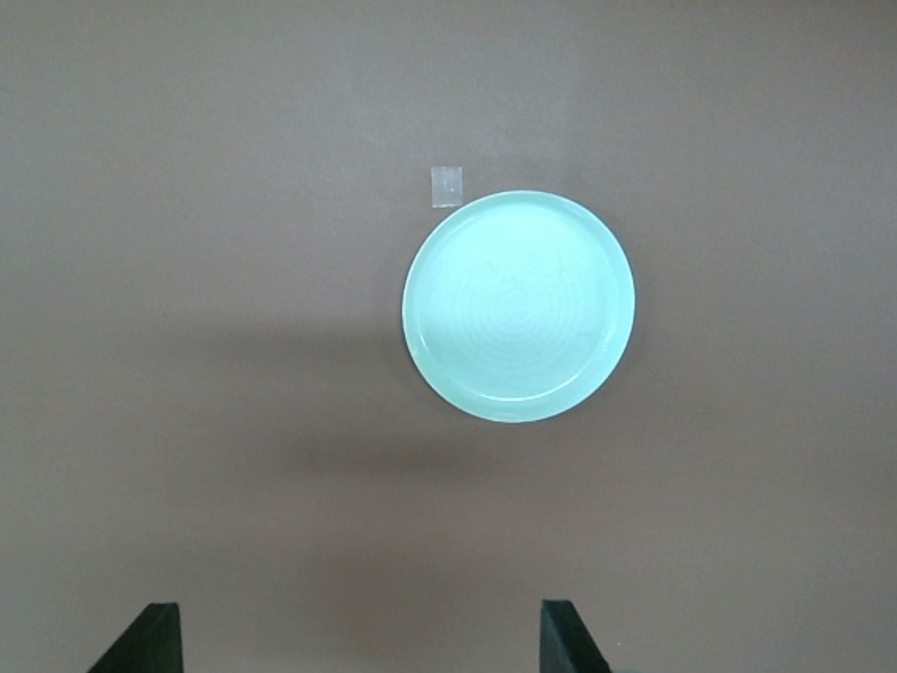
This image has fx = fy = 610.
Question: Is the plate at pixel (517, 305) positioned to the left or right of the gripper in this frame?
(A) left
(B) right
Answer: B

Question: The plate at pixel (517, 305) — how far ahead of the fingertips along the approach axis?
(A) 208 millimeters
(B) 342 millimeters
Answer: B

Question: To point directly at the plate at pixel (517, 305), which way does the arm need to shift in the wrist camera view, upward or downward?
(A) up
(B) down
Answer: A

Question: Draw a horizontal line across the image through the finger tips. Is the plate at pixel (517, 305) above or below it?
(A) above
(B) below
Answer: A

